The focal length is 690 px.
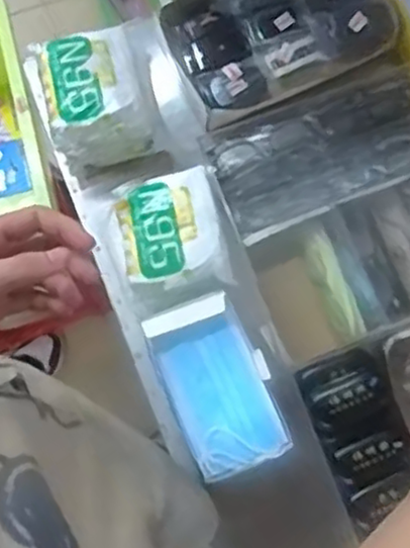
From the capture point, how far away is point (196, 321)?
733 millimetres

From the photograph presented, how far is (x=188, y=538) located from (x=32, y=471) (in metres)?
0.242

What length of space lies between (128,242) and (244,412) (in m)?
0.226

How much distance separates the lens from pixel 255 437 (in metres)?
0.728

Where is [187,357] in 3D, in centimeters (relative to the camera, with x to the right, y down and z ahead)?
(-1.9, 9.0, 75.4)

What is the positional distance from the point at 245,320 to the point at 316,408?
0.454ft

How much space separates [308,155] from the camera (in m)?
0.806

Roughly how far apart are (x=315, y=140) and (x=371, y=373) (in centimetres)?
27.5

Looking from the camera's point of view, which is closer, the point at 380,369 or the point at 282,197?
the point at 380,369

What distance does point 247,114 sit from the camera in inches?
32.38

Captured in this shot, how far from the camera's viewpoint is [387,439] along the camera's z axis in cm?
72.8

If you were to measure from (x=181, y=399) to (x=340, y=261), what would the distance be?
237mm

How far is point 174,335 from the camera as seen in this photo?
2.493 feet

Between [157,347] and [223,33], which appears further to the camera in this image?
[223,33]

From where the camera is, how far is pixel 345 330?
77.1 cm

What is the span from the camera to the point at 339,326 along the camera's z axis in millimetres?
776

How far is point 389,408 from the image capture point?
0.735 meters

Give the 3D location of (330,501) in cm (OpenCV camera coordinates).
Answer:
(16.3, 29.3, 89.4)

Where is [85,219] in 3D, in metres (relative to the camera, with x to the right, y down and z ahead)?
(-0.143, -0.065, 0.833)

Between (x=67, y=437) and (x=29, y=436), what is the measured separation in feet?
0.125
